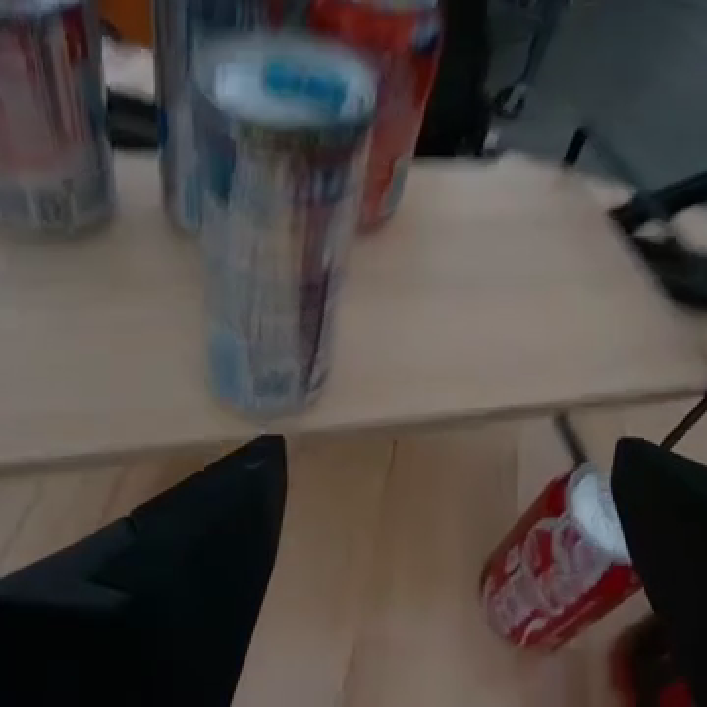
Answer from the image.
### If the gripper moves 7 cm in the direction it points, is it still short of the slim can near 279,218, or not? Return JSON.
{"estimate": true}

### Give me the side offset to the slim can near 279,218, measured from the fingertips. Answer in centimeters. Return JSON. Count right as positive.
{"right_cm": -4.7}

